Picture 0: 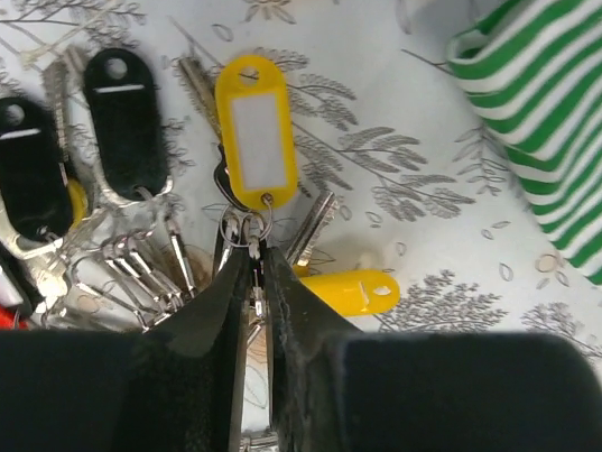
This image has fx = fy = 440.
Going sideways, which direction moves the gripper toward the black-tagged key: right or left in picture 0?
Left
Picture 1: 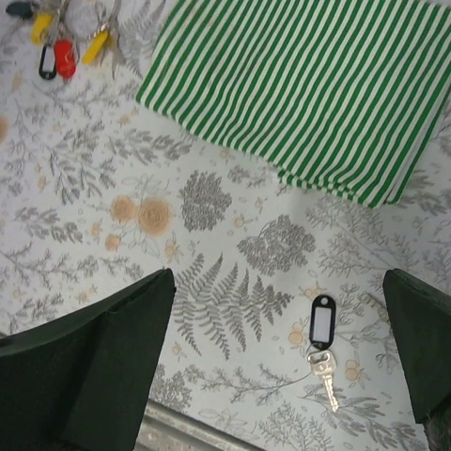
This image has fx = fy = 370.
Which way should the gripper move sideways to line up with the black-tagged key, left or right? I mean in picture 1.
Right
